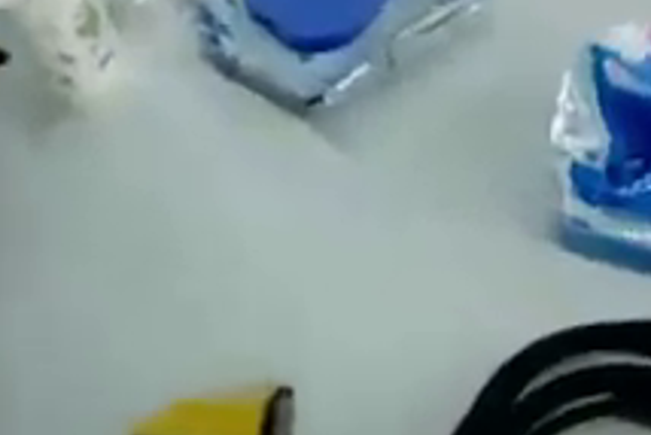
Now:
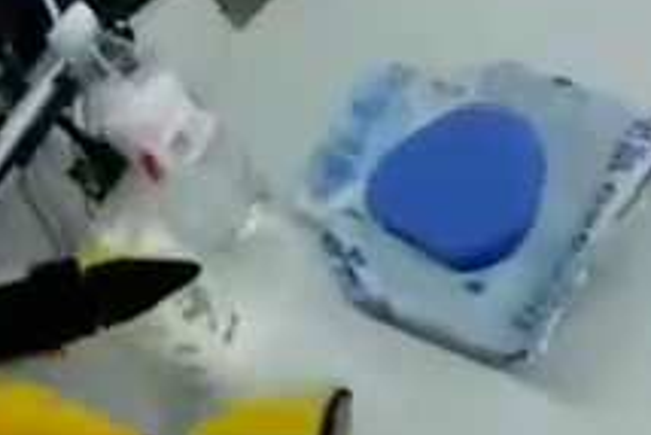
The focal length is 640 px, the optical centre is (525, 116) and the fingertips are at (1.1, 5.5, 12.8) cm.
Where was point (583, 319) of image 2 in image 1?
[375, 98]
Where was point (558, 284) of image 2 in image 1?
[363, 61]
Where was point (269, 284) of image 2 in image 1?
[142, 41]
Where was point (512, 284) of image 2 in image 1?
[330, 63]
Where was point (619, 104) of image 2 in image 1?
out of view
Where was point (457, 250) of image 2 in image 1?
[299, 36]
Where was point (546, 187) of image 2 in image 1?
[382, 13]
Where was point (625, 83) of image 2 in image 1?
out of view
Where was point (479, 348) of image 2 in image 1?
[288, 94]
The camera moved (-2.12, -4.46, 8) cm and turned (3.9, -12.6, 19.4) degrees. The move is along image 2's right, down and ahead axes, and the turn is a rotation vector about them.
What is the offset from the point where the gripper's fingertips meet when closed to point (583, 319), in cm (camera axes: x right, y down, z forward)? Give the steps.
Same point in image 1: (375, 98)
Lens distortion: small
Corrected for the turn = (375, 98) rotated by (-3.9, 12.6, -19.4) degrees = (525, 167)
Parallax in y = 167 - 319 = -152 px
Pixels from centre = 167 - 116 = 51 px
Depth = (focal length * move down - pixels from centre * move ahead) / parallax = (640 * (-4.46) - 51 * 8) / (-152) = (-2854.4 - 408) / (-152) = -3262.4 / (-152) = 21.5 cm
Right of the camera ≈ 2.0 cm
Down from the camera ≈ 7.1 cm
Offset = (right, down, depth) - fingertips = (2.0, 7.1, 21.5) - (1.1, 5.5, 12.8) = (0.9, 1.6, 8.7) cm
Between the fingers? no
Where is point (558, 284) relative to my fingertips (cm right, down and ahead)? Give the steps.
Same point in image 1: (363, 61)
Lens distortion: small
Corrected for the turn = (363, 61) rotated by (-3.9, 12.6, -19.4) degrees = (503, 137)
Parallax in y = 137 - 284 = -147 px
Pixels from centre = 137 - 116 = 21 px
Depth = (focal length * move down - pixels from centre * move ahead) / parallax = (640 * (-4.46) - 21 * 8) / (-147) = (-2854.4 - 168) / (-147) = -3022.4 / (-147) = 20.6 cm
Right of the camera = (x - centre x) * depth / focal length = (558 - 525) * 20.6 / 640 = 1.1 cm
Down from the camera = (y - centre y) * depth / focal length = (284 - 116) * 20.6 / 640 = 5.4 cm
Offset = (right, down, depth) - fingertips = (1.1, 5.4, 20.6) - (1.1, 5.5, 12.8) = (0.0, -0.1, 7.8) cm
Between the fingers? no
